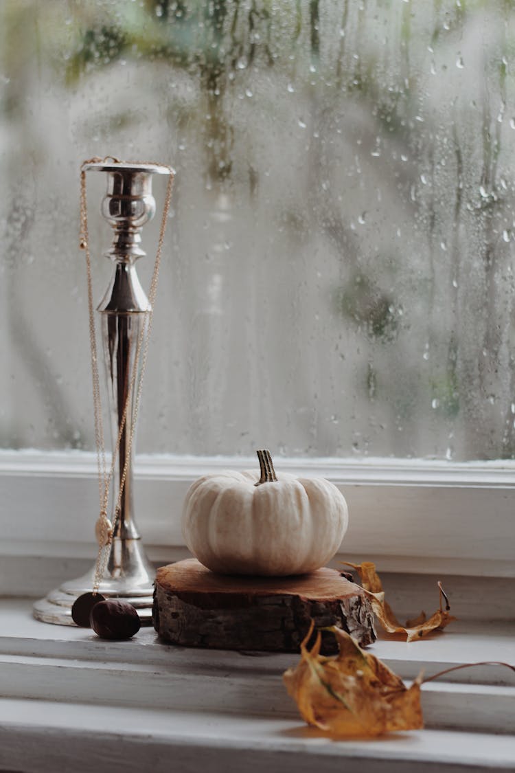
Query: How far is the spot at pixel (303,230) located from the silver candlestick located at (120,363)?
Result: 0.156 metres
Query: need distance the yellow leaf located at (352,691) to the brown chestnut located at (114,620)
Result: 0.151 metres
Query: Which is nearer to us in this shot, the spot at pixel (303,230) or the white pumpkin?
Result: The white pumpkin
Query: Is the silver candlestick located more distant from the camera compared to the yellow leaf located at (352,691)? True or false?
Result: True
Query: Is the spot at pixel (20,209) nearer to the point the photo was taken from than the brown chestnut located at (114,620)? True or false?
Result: False
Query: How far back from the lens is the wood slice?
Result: 0.748 metres
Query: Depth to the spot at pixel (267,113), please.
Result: 0.918 metres
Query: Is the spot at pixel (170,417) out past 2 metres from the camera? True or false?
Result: False
